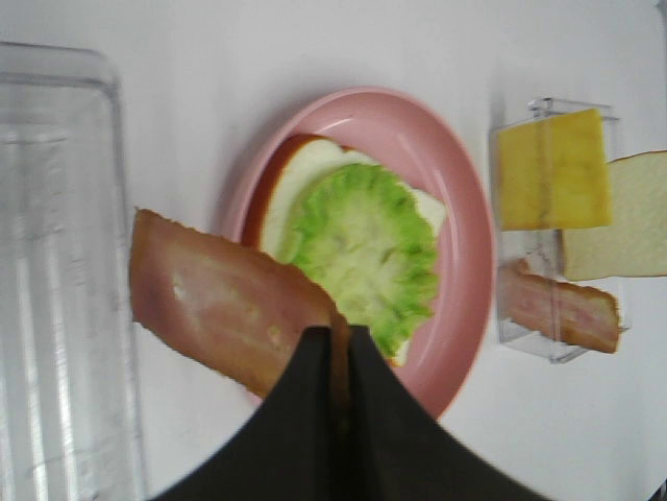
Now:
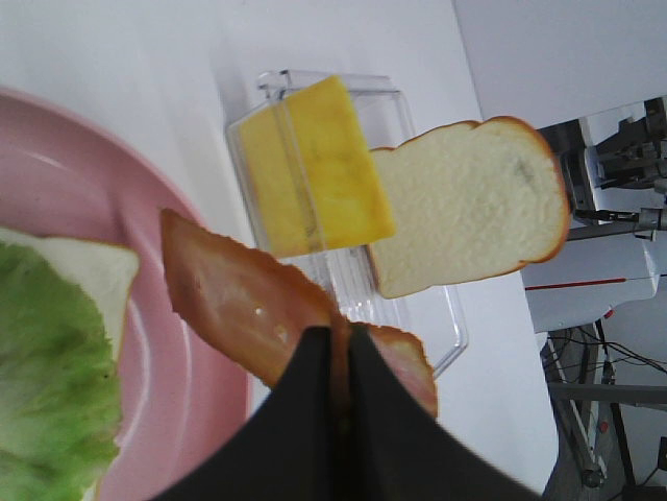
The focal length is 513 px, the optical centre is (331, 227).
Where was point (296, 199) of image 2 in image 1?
[536, 190]
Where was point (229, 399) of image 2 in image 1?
[475, 310]
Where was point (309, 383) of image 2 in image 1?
on the gripper
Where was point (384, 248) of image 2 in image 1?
[575, 241]
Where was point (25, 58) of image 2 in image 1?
[399, 76]
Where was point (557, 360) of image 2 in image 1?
out of view
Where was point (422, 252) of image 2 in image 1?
[610, 247]
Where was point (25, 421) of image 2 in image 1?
[396, 284]
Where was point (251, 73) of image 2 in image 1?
[508, 91]
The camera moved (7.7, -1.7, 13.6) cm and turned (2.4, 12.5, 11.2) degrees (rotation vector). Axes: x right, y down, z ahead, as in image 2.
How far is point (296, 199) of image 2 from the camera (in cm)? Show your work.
Same point in image 1: (536, 190)
Lens distortion: small
Corrected for the turn = (536, 190) rotated by (-2.4, -12.5, -11.2) degrees = (407, 187)
Shift in x = 407 - 296 = 111 px
Pixels from centre = 407 - 331 = 76 px
Depth = (focal length * move right - pixels from centre * move ahead) / shift = (513 * 7.7 - 76 * 13.6) / 111 = (3950.1 - 1033.6) / 111 = 2916.5 / 111 = 26.3 cm
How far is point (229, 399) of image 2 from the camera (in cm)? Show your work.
Same point in image 1: (475, 310)
Lens distortion: small
Corrected for the turn = (475, 310) rotated by (-2.4, -12.5, -11.2) degrees = (376, 310)
Shift in x = 376 - 229 = 147 px
Pixels from centre = 376 - 331 = 45 px
Depth = (focal length * move right - pixels from centre * move ahead) / shift = (513 * 7.7 - 45 * 13.6) / 147 = (3950.1 - 612) / 147 = 3338.1 / 147 = 22.7 cm
